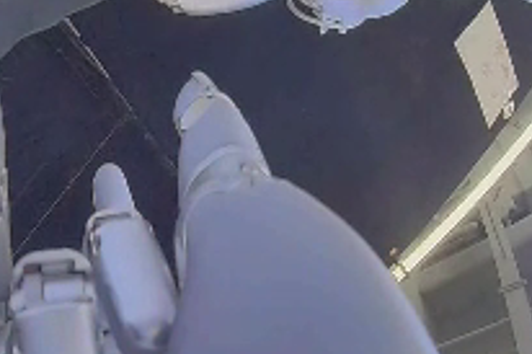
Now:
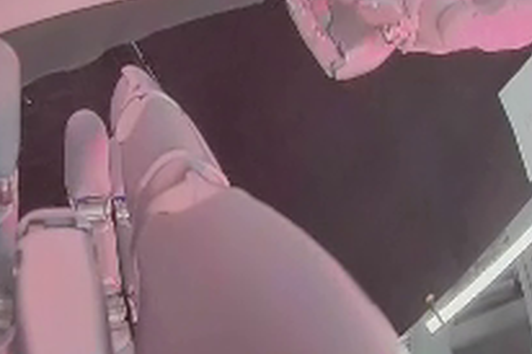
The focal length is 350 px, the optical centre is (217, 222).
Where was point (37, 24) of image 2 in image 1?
out of view
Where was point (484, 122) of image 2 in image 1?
[440, 70]
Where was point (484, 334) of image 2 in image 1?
[450, 276]
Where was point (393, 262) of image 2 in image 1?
[354, 218]
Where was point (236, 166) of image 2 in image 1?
hidden
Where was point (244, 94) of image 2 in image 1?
[187, 63]
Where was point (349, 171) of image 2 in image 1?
[302, 131]
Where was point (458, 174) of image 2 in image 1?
[415, 124]
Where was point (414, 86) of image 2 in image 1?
[365, 38]
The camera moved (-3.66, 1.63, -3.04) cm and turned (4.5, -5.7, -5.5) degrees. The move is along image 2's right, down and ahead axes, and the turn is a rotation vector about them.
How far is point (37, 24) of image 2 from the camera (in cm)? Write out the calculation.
Same point in image 1: out of view, so can't triangulate
Depth by eye ≈ 23.0 cm
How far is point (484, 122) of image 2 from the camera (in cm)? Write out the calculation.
Same point in image 1: (440, 70)
Lens distortion: too large to triangulate
Depth by eye ≈ 94.4 cm
